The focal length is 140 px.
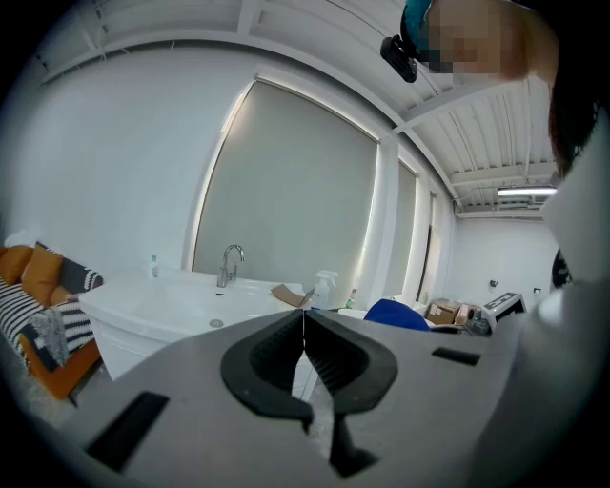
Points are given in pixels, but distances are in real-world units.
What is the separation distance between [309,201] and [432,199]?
9.285ft

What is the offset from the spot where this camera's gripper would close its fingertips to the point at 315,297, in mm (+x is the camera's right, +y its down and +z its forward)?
(44, 181, 477)

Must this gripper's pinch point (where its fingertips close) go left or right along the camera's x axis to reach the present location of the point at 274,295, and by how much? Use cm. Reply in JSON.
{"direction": "left", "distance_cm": 18.7}

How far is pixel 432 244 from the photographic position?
2263 millimetres

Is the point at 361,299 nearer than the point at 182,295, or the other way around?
the point at 182,295

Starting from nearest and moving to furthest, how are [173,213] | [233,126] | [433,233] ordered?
[173,213]
[233,126]
[433,233]

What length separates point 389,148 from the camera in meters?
1.42

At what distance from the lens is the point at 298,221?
1150mm

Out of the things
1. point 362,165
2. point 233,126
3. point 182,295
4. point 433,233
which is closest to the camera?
point 182,295

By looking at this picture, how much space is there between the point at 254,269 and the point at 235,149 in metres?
0.92

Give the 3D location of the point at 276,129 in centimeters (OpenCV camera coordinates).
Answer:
(-22.5, -95.4, 101.1)

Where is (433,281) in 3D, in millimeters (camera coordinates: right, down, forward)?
(2477, 746, 2159)

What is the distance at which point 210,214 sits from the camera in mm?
882

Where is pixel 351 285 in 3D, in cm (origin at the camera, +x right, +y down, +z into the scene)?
(51.5, 46.4, 148.6)

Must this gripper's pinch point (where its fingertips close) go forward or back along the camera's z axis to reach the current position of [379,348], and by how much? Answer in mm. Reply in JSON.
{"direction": "back", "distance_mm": 59}

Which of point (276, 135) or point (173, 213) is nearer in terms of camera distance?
point (173, 213)

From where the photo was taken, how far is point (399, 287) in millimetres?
1880

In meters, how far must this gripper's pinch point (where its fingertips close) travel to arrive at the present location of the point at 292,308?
0.69

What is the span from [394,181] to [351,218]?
2.501ft

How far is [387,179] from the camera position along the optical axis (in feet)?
4.65

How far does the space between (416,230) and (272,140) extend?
7.565 feet

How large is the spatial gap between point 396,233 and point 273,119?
1.92 m

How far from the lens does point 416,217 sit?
76.38 inches

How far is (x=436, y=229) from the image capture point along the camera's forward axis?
2.24 metres

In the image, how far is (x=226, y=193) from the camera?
91.4cm

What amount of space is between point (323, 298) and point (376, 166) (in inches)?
66.64
